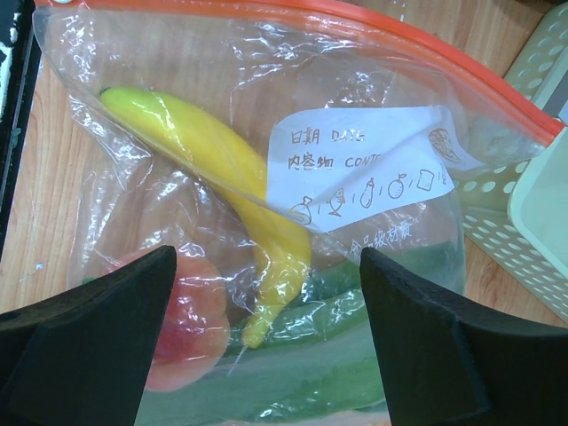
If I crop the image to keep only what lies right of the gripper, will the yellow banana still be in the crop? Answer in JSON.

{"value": "no"}

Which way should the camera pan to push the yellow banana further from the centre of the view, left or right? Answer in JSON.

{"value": "right"}

